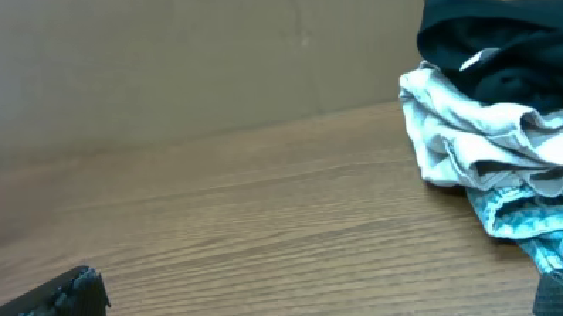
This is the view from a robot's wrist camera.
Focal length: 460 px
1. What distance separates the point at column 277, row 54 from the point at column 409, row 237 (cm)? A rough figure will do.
33
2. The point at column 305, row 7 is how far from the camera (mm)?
569
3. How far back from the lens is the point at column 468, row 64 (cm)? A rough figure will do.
36
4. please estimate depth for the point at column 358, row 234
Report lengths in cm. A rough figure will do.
40
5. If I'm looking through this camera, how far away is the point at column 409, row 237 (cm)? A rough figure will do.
38
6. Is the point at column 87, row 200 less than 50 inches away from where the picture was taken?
yes
